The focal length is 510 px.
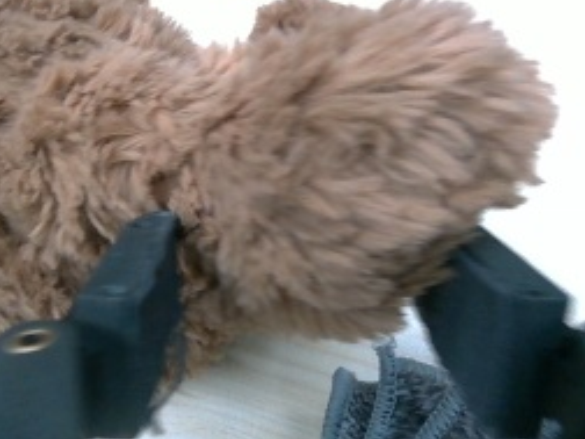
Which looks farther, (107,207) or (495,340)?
(107,207)

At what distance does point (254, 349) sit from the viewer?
0.656 feet

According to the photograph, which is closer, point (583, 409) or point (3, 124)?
point (583, 409)

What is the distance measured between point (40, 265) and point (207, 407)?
3.89 inches

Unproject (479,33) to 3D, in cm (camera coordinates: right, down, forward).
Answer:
(2.9, -2.9, 8.1)

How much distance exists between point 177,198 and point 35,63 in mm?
62

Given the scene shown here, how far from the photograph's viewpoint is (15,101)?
12.0 centimetres

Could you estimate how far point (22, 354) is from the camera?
6.0 cm

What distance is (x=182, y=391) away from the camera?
19.5 cm

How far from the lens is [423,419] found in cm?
14.2

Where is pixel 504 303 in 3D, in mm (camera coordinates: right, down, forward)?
(29, 11, 71)

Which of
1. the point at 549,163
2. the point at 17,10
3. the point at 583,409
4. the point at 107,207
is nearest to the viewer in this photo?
the point at 583,409

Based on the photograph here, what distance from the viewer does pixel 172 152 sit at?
0.324ft

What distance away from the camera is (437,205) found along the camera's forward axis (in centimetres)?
7.9

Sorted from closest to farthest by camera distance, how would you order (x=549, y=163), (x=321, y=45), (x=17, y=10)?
(x=321, y=45)
(x=17, y=10)
(x=549, y=163)

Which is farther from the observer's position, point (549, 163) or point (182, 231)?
point (549, 163)

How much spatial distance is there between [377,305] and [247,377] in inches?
4.79

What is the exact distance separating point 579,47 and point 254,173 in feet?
0.759

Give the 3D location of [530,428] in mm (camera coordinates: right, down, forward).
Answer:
(35, 31, 78)

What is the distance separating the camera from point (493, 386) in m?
0.076

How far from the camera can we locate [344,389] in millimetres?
153
